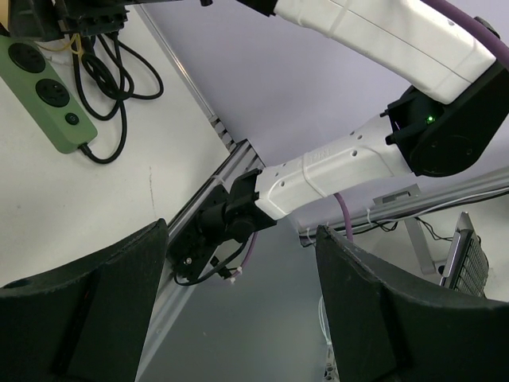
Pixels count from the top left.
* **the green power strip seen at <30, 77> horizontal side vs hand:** left
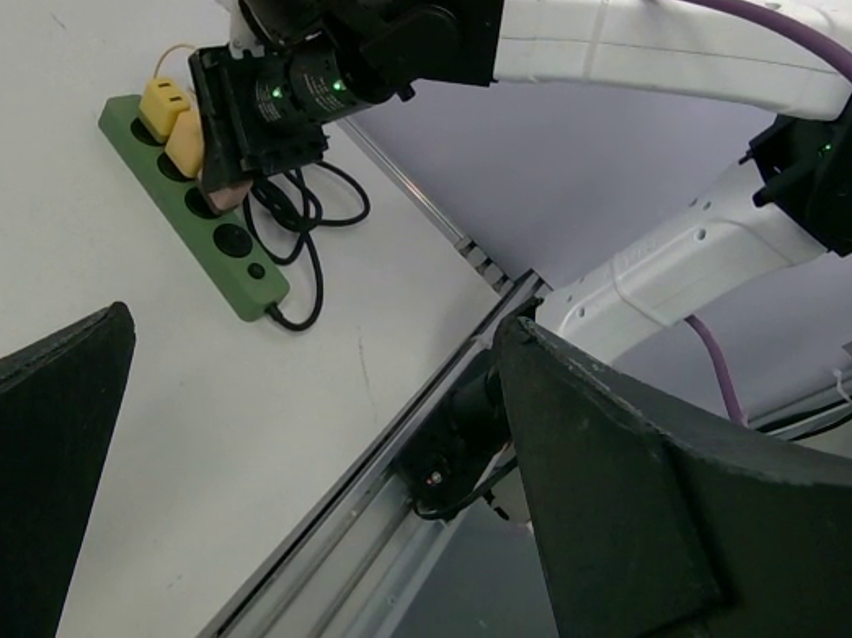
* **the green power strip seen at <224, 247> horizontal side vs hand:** left
